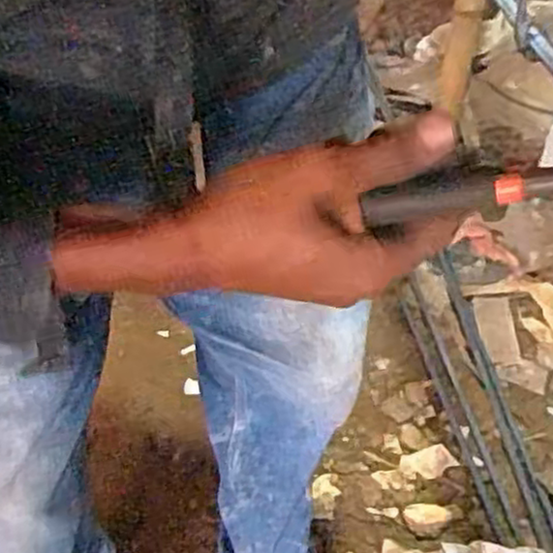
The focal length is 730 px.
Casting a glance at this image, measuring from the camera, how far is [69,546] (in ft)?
1.91

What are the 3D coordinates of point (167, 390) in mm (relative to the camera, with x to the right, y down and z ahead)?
(-206, 214, 1339)

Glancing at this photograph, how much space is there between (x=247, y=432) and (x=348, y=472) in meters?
0.41

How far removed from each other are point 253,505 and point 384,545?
321 millimetres

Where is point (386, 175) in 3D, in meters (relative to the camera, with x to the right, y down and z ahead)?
(0.050, -0.046, 0.356)

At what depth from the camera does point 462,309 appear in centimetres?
154.3

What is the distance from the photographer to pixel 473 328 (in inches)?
59.14

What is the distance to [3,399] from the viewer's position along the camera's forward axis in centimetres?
49.0

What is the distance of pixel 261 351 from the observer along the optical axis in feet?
2.27

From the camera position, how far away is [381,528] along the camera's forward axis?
1.09 m

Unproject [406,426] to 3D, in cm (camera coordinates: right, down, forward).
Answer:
(22.1, 26.2, 127.7)

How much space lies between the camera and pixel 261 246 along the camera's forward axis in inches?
13.27

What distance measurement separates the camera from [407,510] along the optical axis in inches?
43.92

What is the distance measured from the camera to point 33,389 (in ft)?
1.60
